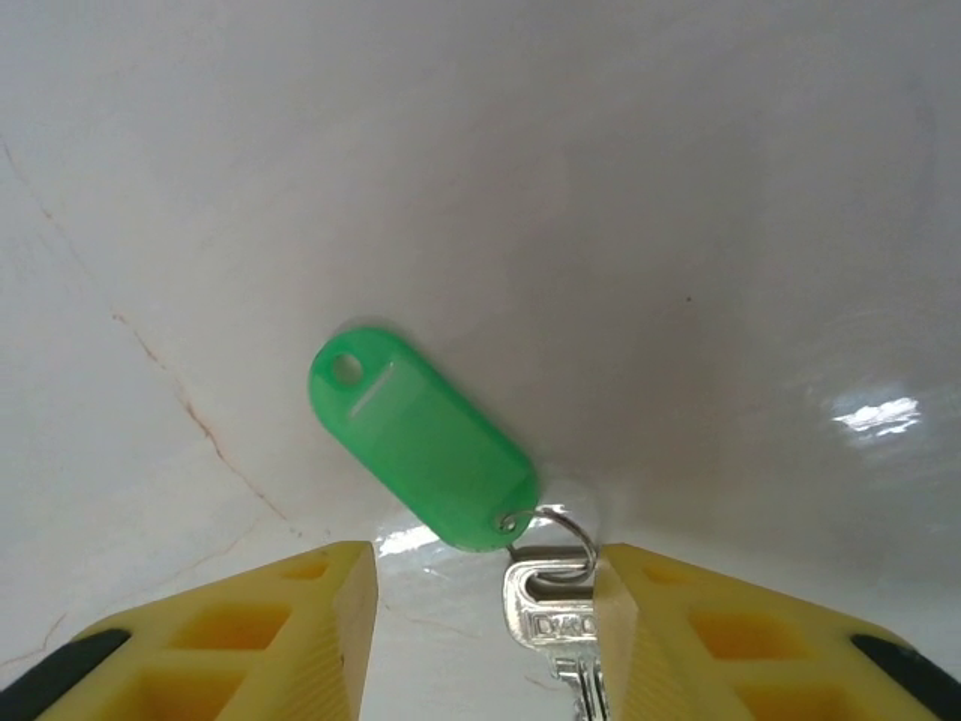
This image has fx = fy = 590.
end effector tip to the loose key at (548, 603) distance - 22 mm
